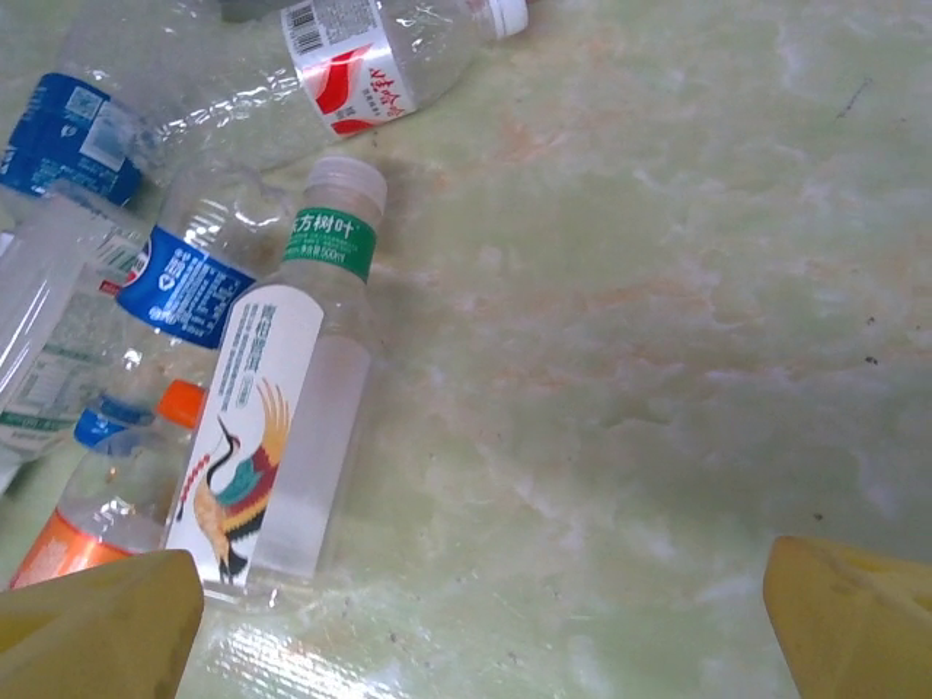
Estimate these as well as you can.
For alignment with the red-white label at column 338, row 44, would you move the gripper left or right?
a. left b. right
a
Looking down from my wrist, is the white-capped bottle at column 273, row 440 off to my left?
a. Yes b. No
a
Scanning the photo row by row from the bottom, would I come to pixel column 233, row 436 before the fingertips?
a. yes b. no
b
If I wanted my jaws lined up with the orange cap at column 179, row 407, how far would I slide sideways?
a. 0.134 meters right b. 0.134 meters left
b
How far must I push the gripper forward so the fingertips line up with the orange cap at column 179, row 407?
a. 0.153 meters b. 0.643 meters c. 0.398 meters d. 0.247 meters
a
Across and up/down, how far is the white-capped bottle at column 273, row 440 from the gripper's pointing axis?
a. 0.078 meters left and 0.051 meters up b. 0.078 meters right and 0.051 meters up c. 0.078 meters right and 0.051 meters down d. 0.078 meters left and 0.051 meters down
d
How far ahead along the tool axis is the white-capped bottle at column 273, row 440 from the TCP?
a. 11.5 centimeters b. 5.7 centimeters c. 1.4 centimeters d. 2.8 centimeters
a
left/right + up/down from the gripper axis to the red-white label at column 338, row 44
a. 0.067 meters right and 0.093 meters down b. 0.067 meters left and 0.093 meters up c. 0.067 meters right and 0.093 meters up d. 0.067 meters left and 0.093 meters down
b
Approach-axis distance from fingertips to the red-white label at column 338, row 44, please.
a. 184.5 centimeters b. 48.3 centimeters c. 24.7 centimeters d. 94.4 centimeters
c
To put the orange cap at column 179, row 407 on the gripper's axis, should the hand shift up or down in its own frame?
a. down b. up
a
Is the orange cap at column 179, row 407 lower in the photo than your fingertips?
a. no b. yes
a
